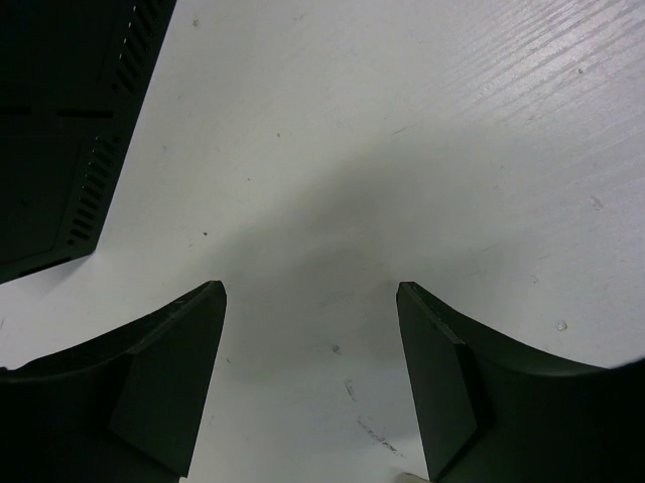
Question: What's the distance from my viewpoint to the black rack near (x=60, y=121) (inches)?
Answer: about 6 in

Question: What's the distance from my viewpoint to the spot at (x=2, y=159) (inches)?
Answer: about 5 in

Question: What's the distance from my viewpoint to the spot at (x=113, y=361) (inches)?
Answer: about 3 in

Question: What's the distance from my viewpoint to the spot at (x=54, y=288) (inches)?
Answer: about 9 in

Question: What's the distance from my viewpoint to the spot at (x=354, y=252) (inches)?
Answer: about 7 in

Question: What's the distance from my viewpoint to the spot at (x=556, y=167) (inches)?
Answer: about 5 in

